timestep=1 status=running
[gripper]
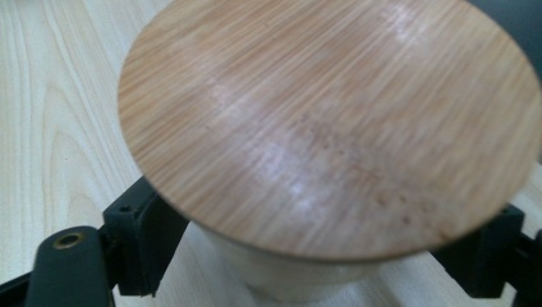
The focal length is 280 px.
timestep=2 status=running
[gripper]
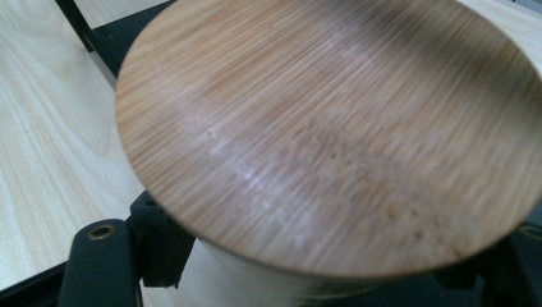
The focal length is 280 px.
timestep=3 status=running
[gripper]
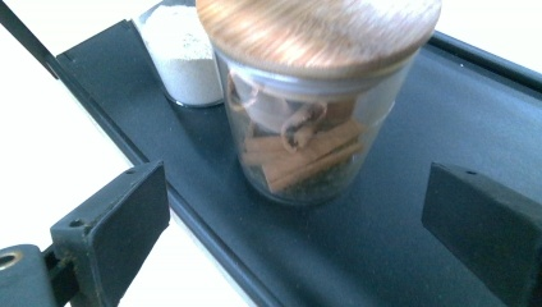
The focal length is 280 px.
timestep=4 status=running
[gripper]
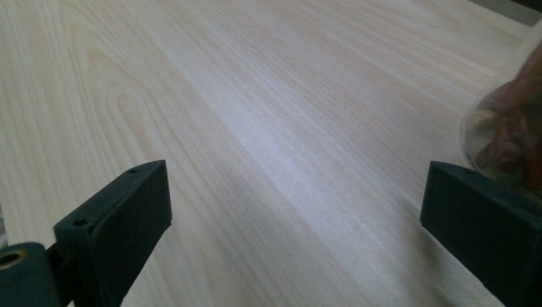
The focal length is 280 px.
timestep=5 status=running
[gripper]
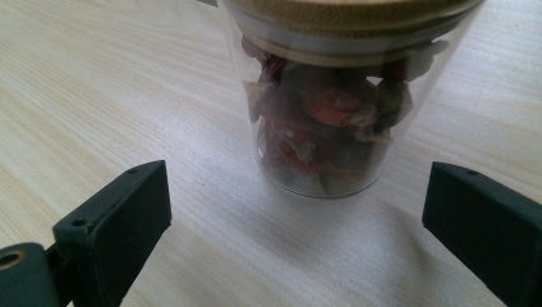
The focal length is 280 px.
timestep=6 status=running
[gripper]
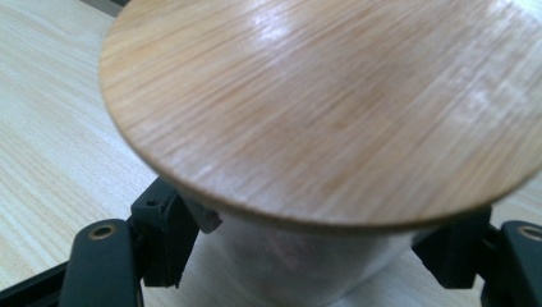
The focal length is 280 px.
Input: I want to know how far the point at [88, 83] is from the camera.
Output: about 160 mm
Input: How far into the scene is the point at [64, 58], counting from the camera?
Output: about 174 mm
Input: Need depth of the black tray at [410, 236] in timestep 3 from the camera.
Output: about 124 mm
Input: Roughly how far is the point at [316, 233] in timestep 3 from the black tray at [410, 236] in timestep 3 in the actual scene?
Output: about 42 mm
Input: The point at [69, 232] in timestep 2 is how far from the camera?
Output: about 136 mm
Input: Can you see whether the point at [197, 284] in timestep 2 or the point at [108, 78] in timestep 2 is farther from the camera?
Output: the point at [108, 78] in timestep 2
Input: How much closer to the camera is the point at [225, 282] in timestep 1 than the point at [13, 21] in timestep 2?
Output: 123 mm
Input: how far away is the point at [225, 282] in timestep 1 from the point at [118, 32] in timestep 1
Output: about 182 mm
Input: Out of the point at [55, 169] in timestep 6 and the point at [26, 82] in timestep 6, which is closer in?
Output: the point at [55, 169] in timestep 6
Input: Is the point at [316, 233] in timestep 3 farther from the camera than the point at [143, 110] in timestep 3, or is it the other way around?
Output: the point at [143, 110] in timestep 3
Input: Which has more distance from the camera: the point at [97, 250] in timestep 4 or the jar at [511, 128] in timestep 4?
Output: the jar at [511, 128] in timestep 4
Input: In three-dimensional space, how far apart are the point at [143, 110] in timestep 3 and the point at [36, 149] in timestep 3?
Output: about 74 mm
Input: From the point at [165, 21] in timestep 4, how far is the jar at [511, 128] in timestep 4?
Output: about 198 mm
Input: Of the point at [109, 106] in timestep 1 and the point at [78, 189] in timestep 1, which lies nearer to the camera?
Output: the point at [78, 189] in timestep 1
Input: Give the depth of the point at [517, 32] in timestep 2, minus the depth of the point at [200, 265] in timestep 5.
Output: 129 mm
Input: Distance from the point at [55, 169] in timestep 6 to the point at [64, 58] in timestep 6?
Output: about 88 mm
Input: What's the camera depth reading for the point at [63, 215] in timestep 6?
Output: about 114 mm
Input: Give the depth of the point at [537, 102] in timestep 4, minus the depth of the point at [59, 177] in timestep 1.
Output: -47 mm
